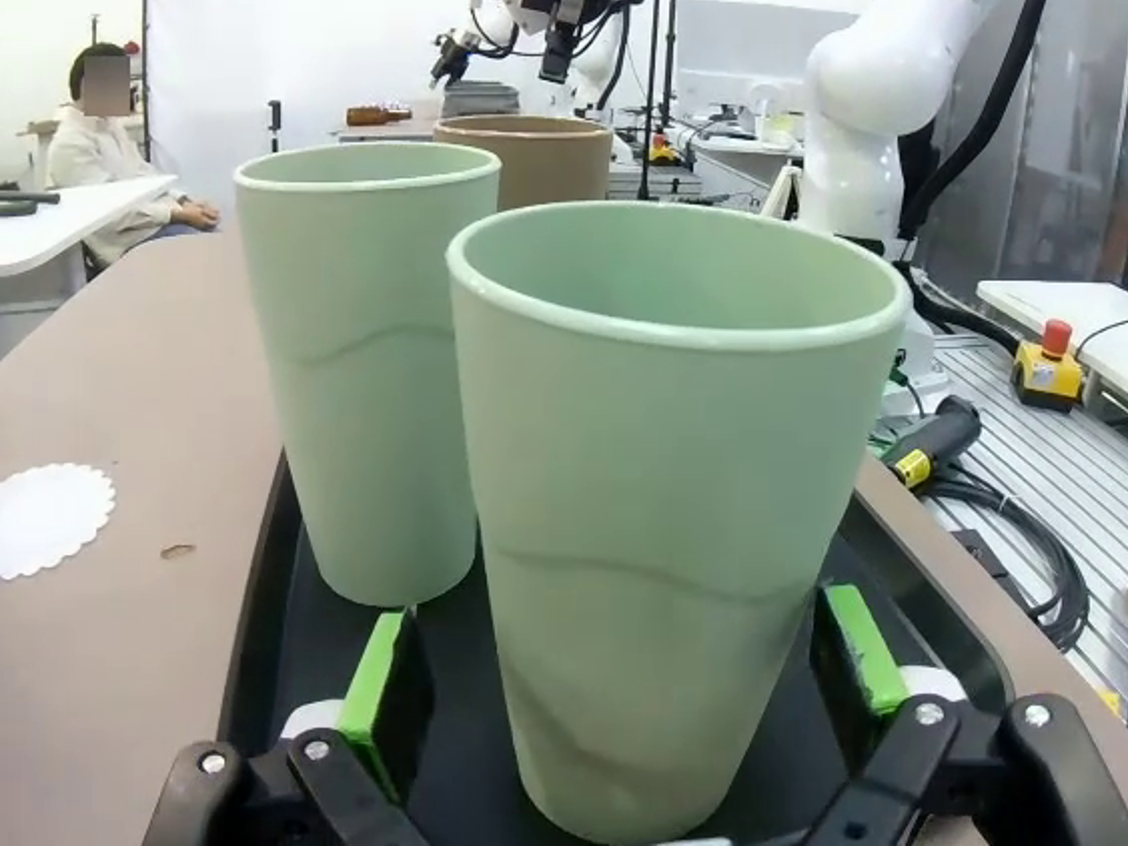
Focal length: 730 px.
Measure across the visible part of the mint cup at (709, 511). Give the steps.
Real span ≈ 7.0 cm
Edge pixels: (480, 536), (847, 497)
Span in pixels = √((847 − 480)² + (536 − 497)²) = 369 px
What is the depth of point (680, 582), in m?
0.120
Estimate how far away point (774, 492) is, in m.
0.114
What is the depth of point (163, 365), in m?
0.418
